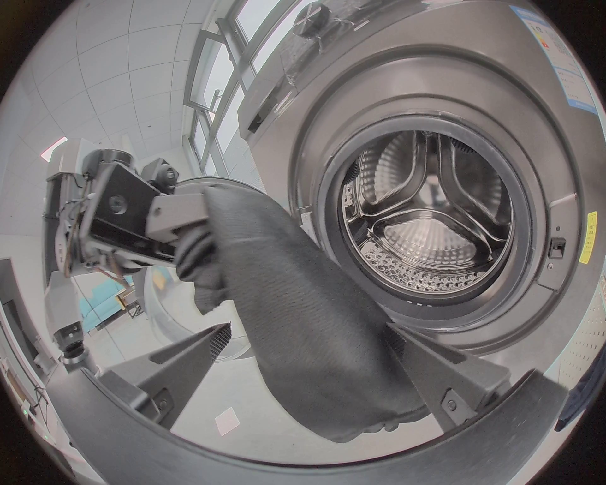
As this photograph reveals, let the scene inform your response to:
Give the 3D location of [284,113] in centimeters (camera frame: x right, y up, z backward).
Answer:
(-3.3, 21.2, -22.8)

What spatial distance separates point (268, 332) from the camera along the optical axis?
0.078 metres

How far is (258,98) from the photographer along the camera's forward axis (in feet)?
0.781

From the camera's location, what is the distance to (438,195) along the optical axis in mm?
339

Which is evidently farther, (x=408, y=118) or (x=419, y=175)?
(x=419, y=175)

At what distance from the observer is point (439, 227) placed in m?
0.379

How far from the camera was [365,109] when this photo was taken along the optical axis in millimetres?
155

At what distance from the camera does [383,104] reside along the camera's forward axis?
138 mm

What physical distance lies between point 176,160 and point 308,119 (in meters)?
4.343

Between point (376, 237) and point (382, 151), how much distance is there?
28.3 cm

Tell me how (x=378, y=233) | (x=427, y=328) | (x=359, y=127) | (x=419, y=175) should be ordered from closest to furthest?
(x=359, y=127) < (x=427, y=328) < (x=419, y=175) < (x=378, y=233)

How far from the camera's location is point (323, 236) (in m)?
0.310

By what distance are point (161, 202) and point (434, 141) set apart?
1.643ft

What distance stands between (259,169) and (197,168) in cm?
388.2

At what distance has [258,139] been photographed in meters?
0.311

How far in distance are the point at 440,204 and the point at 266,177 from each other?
0.445 metres

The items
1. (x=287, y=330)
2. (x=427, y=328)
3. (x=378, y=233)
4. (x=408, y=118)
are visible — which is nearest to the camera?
(x=287, y=330)

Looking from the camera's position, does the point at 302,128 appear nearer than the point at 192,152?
Yes

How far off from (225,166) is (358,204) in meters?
2.542

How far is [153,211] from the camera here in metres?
0.078

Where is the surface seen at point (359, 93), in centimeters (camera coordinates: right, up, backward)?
(6.5, 17.5, -14.7)

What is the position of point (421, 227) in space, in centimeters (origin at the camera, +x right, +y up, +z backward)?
(34.8, 4.2, -42.1)

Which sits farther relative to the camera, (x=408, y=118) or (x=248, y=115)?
(x=248, y=115)
